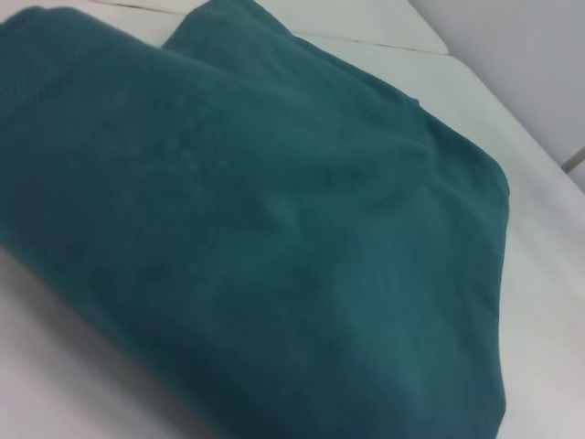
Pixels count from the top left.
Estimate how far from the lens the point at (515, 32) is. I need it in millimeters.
About 658mm.

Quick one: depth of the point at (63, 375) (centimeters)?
About 17.6cm.

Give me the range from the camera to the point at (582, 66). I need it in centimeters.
About 62.1cm.

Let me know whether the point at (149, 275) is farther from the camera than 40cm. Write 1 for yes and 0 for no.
0

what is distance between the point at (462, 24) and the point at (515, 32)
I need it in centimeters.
About 6.8cm.

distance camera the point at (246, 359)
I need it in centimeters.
About 18.3cm.

